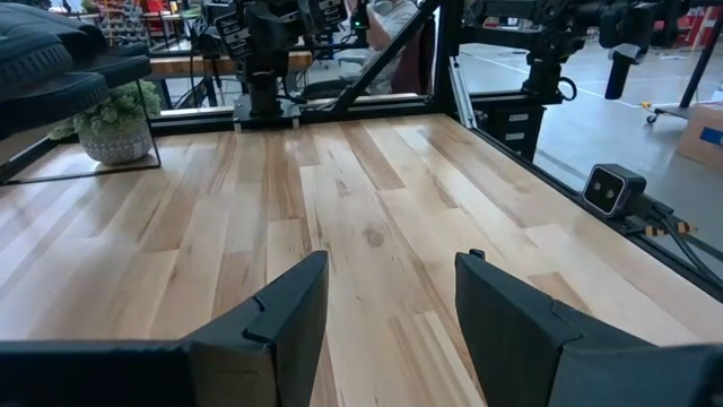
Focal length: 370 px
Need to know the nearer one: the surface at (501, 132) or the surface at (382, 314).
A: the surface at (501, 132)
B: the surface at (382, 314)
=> B: the surface at (382, 314)
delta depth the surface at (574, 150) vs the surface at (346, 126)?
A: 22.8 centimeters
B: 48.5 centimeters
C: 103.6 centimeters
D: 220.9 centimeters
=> D: 220.9 centimeters
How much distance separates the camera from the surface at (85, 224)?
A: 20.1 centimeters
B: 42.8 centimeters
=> B: 42.8 centimeters
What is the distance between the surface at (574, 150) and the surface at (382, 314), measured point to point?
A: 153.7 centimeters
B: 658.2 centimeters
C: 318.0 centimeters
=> C: 318.0 centimeters
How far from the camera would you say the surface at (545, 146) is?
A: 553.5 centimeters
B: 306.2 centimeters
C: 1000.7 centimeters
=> B: 306.2 centimeters
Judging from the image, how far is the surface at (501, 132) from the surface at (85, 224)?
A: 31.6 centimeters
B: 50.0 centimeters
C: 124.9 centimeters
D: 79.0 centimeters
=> D: 79.0 centimeters
